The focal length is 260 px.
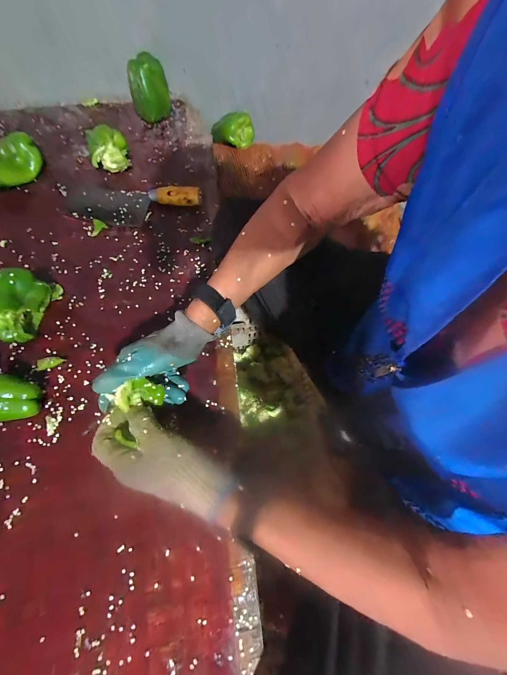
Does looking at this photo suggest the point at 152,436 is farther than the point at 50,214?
No

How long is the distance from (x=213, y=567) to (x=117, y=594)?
0.120 m

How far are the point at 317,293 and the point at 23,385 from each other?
0.494m

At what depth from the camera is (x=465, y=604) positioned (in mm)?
172

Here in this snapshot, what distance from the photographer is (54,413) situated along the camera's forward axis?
363 mm

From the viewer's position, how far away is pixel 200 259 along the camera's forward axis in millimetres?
490

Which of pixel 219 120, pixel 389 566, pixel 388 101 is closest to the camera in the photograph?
pixel 389 566

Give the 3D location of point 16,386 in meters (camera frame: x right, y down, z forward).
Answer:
(-0.333, 0.070, 0.339)

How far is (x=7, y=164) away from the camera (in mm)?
474

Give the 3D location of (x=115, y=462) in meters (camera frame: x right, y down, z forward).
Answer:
(-0.141, 0.127, 0.245)

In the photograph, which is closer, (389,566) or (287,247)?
(389,566)

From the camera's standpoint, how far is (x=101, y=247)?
0.477 m

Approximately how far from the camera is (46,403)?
36.7 cm

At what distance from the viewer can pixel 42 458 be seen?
0.340 meters

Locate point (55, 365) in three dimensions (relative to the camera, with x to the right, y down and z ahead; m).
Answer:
(-0.314, 0.046, 0.388)

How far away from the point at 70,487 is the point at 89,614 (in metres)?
0.148

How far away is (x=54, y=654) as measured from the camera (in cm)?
26.1

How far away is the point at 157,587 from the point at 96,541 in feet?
0.323

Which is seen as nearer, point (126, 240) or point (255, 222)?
point (255, 222)

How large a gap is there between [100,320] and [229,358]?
0.747 feet

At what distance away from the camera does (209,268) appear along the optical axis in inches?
19.14

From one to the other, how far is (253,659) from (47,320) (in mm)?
549

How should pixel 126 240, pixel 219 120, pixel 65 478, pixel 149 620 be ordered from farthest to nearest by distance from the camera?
pixel 219 120 > pixel 126 240 > pixel 65 478 > pixel 149 620
